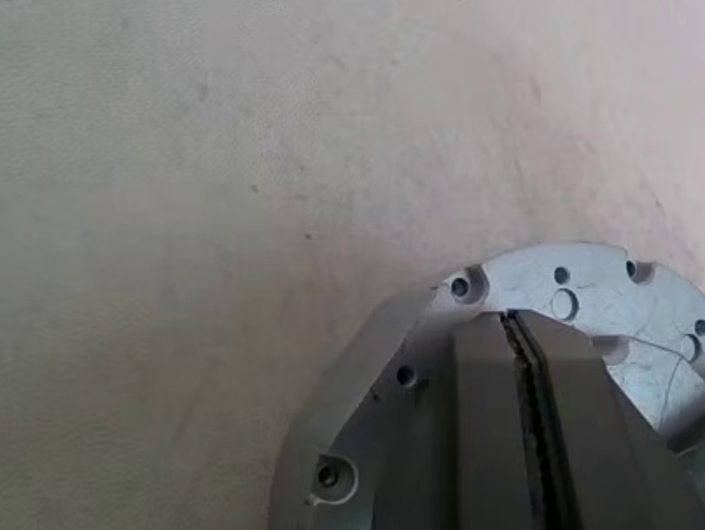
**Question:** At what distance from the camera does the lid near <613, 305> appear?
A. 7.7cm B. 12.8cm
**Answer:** B

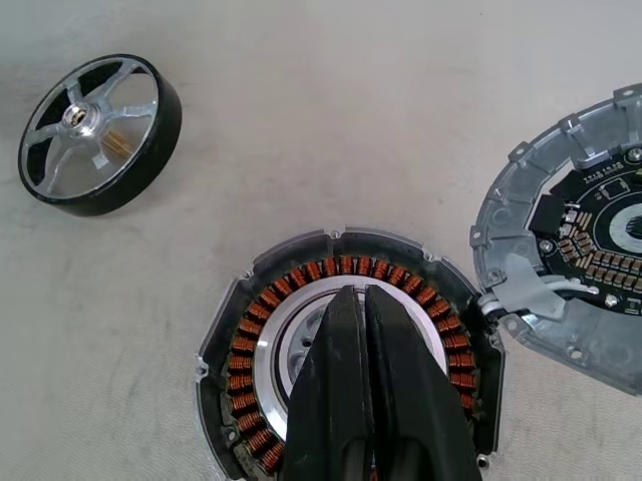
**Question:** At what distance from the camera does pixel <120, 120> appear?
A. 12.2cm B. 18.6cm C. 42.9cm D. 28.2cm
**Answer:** B

